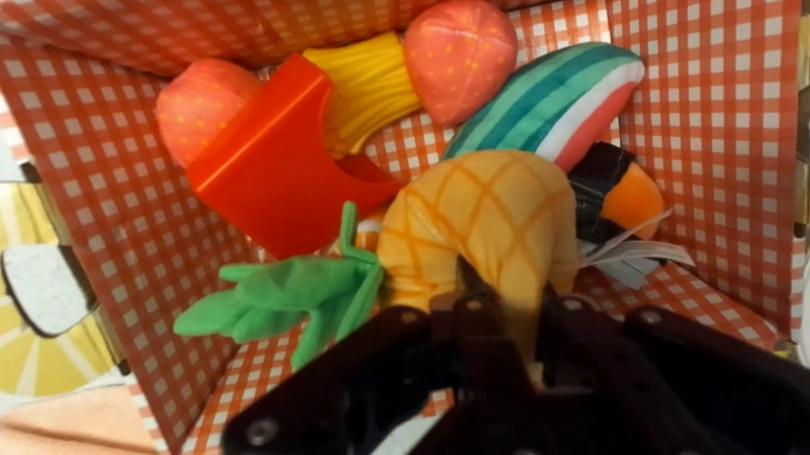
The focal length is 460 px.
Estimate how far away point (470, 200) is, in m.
0.153
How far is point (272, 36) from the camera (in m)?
0.196
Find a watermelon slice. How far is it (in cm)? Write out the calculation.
Pixel: (543, 100)
Opposite edges: (509, 78), (585, 152)
Size in pixels = sqrt((585 - 509)^2 + (152 - 78)^2) = 106 px
Physical size ≈ 4.5 cm
Depth = focal length * physical size / size in pixels = 460 * 4.5 / 106 = 19.5 cm
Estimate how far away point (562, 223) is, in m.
0.155
